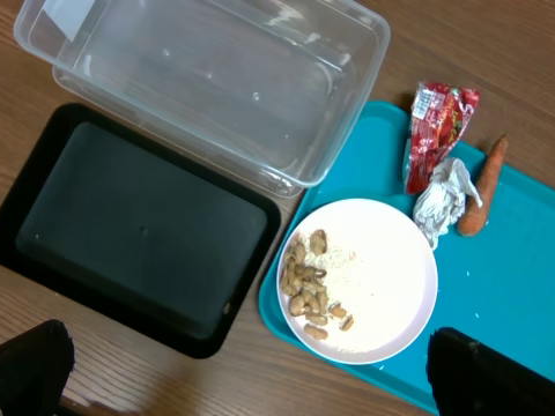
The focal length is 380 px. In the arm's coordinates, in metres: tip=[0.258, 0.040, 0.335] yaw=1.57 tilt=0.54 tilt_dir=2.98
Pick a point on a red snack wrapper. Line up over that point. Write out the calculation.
Red snack wrapper: pixel (439, 132)
Where the gripper would land: (220, 259)
Offset right in the picture: about 0.246 m
Offset up in the picture: about 0.148 m
Picture right, in the arm's axes = (cos(yaw), sin(yaw)) = (cos(1.57), sin(1.57)) = (0.001, 1.000)
Picture up, in the arm's axes = (-sin(yaw), cos(yaw)) = (-1.000, 0.001)
Move = offset right * picture right + offset up * picture up = 0.246 * (0.001, 1.000) + 0.148 * (-1.000, 0.001) = (-0.148, 0.246) m
New position = tip + move = (0.258, 0.040) + (-0.148, 0.246) = (0.110, 0.286) m
Distance to move = sqrt((-0.148)^2 + 0.246^2) = 0.287 m
Lined up to begin with (within 0.02 m)? 0.287 >= 0.02, so no
